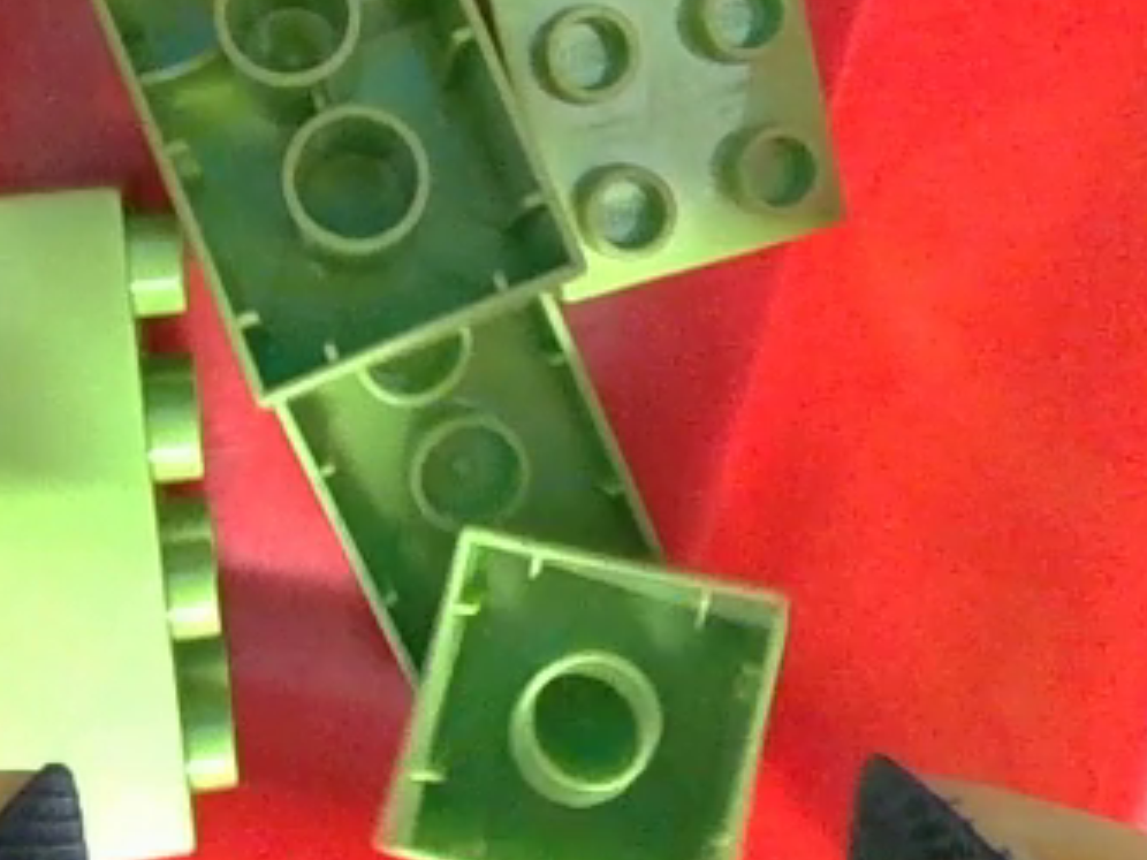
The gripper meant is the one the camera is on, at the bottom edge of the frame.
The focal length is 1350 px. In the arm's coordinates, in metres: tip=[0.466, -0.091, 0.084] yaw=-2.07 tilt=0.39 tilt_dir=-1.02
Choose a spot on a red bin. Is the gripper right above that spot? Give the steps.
Red bin: at (1141, 43)
Going straight down, the gripper lands at: (382, 622)
Offset right in the picture ~ 0.062 m
Offset up in the picture ~ 0.057 m
Picture right, in the arm's axes = (cos(yaw), sin(yaw)) = (cos(-2.07), sin(-2.07)) = (-0.479, -0.878)
Picture up, in the arm's axes = (-sin(yaw), cos(yaw)) = (0.878, -0.479)
Move = offset right * picture right + offset up * picture up = 0.062 * (-0.479, -0.878) + 0.057 * (0.878, -0.479) = (0.020, -0.082) m
New position = tip + move = (0.466, -0.091) + (0.020, -0.082) = (0.486, -0.173) m
Length of the move = sqrt(0.020**2 + (-0.082)**2) = 0.084 m
Lined up (within 0.02 m)? 0.084 >= 0.02, so no
